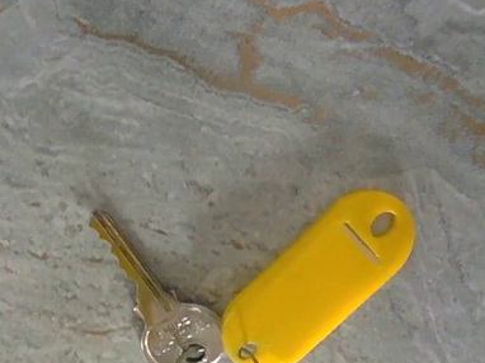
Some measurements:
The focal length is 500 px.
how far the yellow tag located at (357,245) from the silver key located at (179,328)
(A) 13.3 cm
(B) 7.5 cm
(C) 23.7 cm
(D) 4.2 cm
(D)
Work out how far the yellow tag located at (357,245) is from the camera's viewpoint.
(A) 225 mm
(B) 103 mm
(B)
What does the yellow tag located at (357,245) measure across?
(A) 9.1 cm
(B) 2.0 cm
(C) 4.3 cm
(B)
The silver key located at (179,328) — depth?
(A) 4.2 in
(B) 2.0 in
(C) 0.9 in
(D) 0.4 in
(A)
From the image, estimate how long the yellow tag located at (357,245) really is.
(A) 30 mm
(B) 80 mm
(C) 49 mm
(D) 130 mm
(C)
